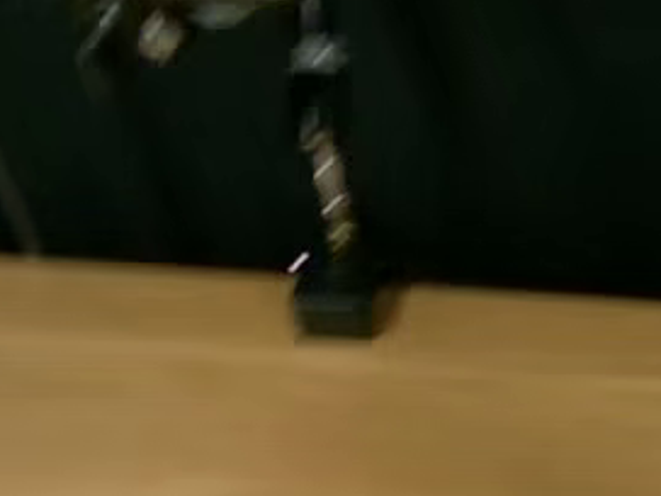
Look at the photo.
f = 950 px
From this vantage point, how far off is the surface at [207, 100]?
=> ~68.3 cm
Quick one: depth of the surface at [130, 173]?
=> ~75.8 cm
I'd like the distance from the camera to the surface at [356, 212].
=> ~57.6 cm
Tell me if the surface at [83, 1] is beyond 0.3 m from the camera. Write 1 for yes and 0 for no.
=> 1
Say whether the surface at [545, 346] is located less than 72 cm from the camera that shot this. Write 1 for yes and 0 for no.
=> 1
